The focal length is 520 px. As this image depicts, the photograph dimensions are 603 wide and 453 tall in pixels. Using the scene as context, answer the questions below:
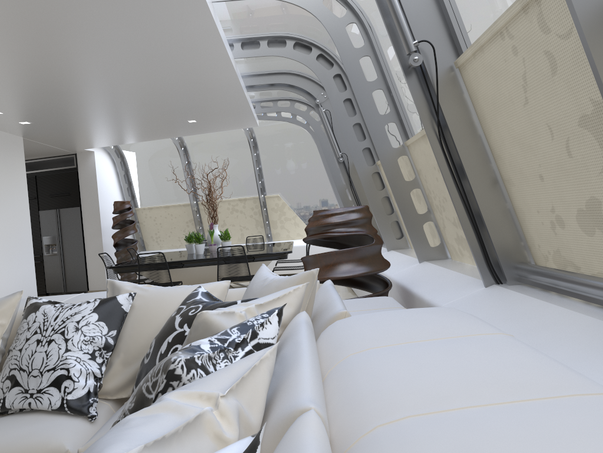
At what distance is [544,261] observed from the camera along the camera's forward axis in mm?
2596

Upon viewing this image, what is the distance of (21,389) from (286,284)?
3.81 feet

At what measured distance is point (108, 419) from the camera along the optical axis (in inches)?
84.9

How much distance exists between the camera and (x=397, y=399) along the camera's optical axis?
945mm

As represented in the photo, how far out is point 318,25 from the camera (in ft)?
17.5

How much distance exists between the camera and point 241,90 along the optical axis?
6800 mm

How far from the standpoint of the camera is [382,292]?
3.53 metres

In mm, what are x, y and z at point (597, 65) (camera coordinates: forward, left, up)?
(1288, -730, 396)

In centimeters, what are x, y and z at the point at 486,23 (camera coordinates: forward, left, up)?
(239, -85, 93)

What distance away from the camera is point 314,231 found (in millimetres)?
3614

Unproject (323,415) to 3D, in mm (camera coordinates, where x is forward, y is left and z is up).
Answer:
(896, -38, -324)

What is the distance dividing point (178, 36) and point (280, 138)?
19.7 ft

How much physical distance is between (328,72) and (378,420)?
5.41 meters

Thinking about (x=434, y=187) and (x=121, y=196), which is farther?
(x=121, y=196)

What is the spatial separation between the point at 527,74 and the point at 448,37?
78 cm

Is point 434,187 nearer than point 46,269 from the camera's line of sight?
Yes

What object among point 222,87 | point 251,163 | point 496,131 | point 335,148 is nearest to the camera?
point 496,131

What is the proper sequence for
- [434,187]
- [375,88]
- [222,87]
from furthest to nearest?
1. [222,87]
2. [375,88]
3. [434,187]

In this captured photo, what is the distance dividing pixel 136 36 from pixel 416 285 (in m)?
3.23

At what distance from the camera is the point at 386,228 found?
19.4 feet

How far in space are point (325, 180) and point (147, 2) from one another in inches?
279

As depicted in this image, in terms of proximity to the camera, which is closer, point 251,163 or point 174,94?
point 174,94

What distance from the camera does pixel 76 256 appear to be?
10.8m
